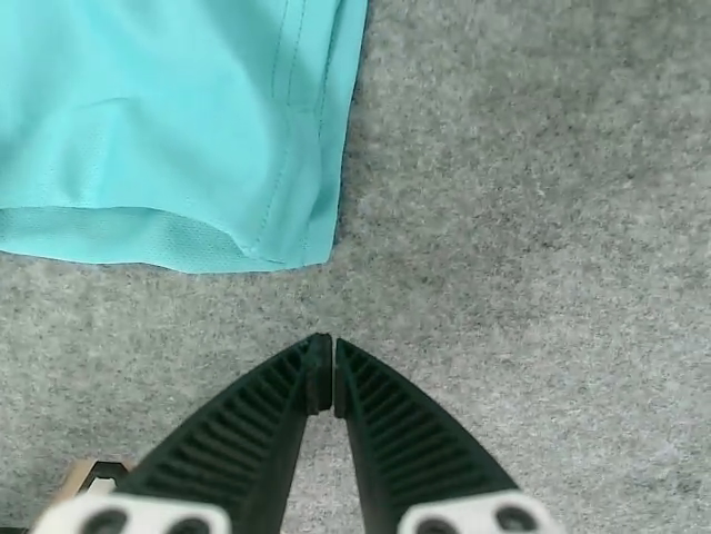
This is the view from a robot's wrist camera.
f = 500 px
1. Depth check: is the point at (529,60) in front of the point at (238,404) from the camera's point of view? Return a boolean.
False
2. Which is closer: the point at (139,164), the point at (209,422)?
point at (209,422)
3. Which is the closer of the two, the point at (280,388) or the point at (594,299)?
point at (280,388)
4. Estimate, in the real 3D scene, the distance from the point at (594,299) to the point at (139,164). Report lengths in meters.
0.205
5. Distance from the point at (529,60) to the point at (380,164) (meters)?
0.069
6. Along the viewing direction, how far away is the point at (380,164) (meters)?
0.209
